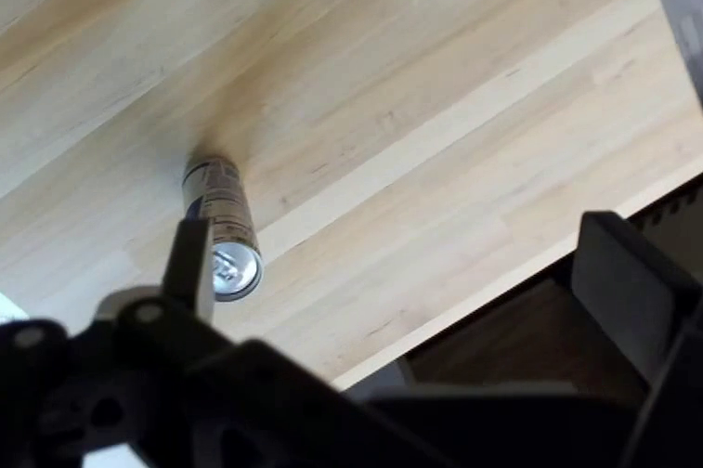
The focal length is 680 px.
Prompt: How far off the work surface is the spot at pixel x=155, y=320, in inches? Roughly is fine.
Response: 17 in.

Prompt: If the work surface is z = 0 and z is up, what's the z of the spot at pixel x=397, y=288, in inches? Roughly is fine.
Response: 0 in.

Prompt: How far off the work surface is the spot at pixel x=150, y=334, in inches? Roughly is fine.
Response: 17 in.

